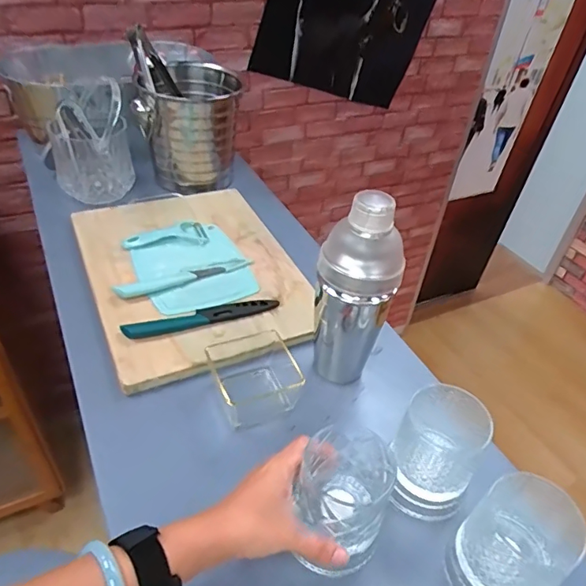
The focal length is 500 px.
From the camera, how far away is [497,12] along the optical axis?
4.537 feet

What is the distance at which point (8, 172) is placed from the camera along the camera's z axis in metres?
1.05

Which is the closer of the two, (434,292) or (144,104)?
(144,104)

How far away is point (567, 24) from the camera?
160.6 centimetres

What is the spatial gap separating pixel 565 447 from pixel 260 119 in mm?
1530

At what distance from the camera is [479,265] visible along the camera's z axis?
2.31 meters

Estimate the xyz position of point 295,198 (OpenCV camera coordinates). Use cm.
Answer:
(0.7, -28.2, 149.0)

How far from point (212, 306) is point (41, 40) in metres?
0.69

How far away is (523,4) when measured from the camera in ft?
4.86

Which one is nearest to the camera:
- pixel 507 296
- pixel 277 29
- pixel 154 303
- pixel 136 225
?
pixel 154 303

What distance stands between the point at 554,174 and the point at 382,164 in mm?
1237

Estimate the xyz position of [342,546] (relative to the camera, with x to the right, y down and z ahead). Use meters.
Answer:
(0.040, 0.206, 0.404)

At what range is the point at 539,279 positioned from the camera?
2492mm

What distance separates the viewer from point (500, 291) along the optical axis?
245.3 centimetres

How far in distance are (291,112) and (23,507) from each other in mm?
1182

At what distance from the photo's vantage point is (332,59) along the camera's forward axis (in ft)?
4.15

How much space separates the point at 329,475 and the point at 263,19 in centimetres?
104.6

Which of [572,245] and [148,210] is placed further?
[572,245]

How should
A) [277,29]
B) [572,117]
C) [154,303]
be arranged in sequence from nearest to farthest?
[154,303]
[277,29]
[572,117]

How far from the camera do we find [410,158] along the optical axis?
158.3 centimetres

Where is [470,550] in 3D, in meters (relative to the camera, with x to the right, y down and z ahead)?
(0.146, 0.211, 0.407)

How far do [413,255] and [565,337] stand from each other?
3.063 feet
